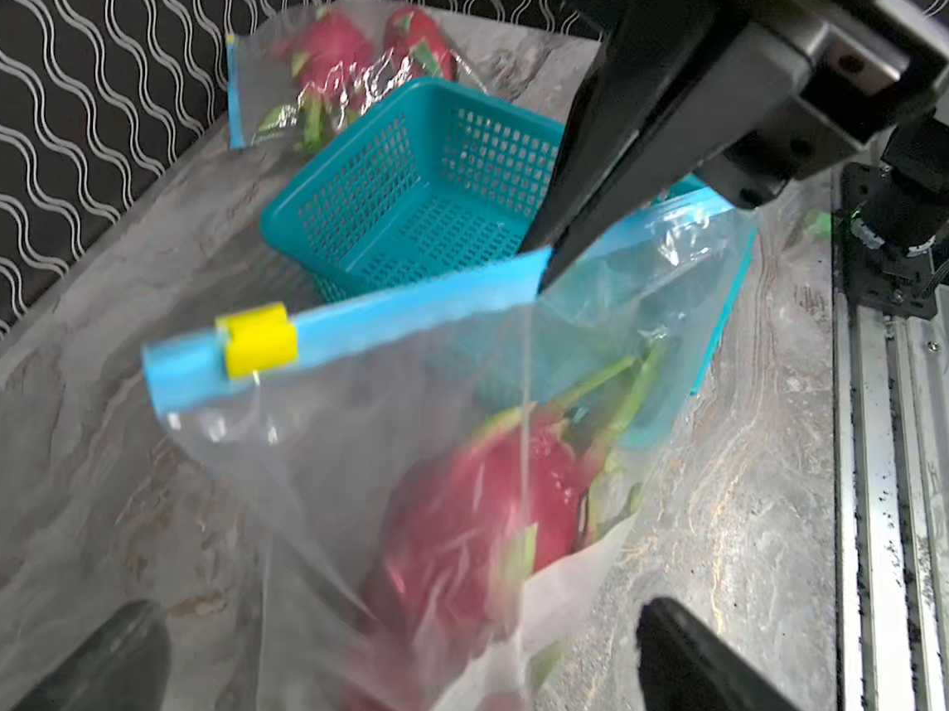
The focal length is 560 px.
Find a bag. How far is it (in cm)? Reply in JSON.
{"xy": [327, 59], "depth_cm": 62.0}
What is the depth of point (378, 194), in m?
0.58
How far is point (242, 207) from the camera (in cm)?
61.5
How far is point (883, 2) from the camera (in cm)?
13.3
